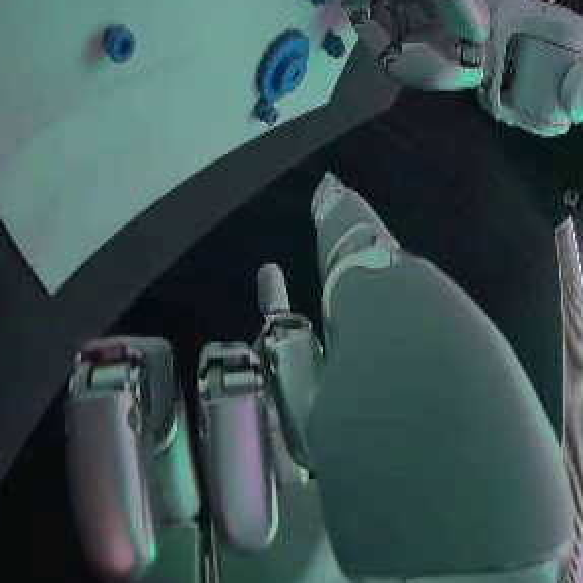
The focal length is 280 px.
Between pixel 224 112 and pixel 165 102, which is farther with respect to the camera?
pixel 224 112

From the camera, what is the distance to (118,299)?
285mm

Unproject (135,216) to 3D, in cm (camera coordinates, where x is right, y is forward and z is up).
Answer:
(-14.0, 22.4, 5.3)

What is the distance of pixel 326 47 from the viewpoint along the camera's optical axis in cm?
26.5

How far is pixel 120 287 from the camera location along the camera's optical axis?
276mm

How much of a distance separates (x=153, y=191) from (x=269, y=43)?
0.467 feet

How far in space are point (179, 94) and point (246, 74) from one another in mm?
69

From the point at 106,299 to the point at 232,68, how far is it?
0.217 metres

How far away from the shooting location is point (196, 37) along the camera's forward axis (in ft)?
0.486

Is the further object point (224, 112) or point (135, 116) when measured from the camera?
point (224, 112)

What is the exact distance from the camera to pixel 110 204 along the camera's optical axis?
19.0 centimetres

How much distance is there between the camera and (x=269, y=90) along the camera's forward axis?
24.1 cm

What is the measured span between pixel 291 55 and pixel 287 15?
3.3 cm

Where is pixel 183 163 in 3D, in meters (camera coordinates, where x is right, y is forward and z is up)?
(-0.102, 0.239, 0.094)

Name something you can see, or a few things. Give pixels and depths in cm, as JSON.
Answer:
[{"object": "gear", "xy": [285, 61], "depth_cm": 22.4}]

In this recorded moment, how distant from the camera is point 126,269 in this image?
0.880 ft

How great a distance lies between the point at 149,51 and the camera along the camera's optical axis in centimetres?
12.9

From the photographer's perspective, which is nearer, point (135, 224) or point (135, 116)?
point (135, 116)
